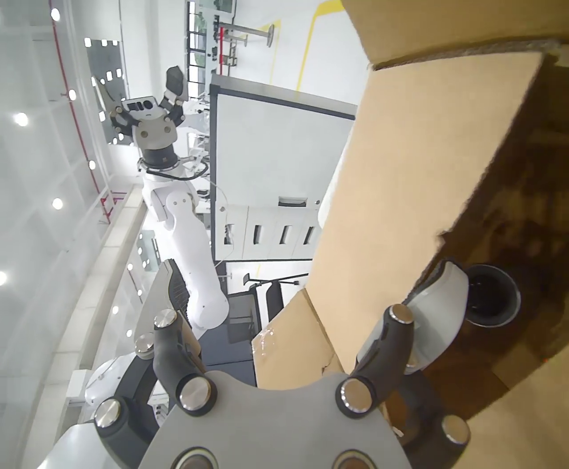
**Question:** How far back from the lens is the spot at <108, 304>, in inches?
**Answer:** 166.4 in

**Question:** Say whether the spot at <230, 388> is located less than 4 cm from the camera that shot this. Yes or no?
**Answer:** No

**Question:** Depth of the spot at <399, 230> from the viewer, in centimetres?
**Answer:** 13.6 cm

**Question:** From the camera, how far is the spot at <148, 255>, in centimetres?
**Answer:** 513.6 cm

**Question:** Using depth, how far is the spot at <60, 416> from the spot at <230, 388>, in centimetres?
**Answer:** 549.2 cm

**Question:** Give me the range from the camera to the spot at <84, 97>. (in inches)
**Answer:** 140.0 in

